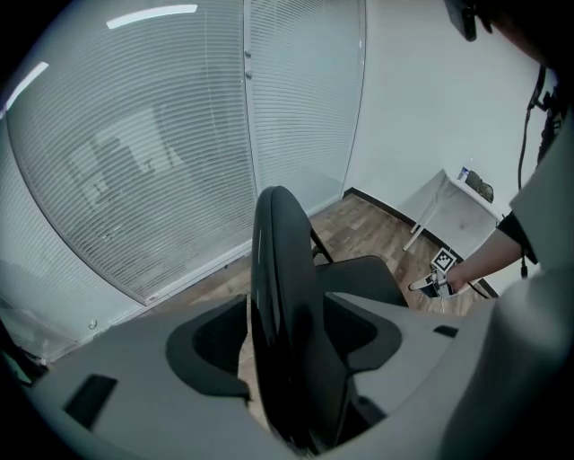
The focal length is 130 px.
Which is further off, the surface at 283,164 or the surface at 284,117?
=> the surface at 283,164
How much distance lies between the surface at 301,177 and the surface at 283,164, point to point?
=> 0.223 meters
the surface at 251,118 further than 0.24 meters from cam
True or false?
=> true
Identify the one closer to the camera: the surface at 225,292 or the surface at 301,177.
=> the surface at 225,292
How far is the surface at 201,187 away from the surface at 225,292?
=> 0.682 meters
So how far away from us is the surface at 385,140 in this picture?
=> 1.071 meters
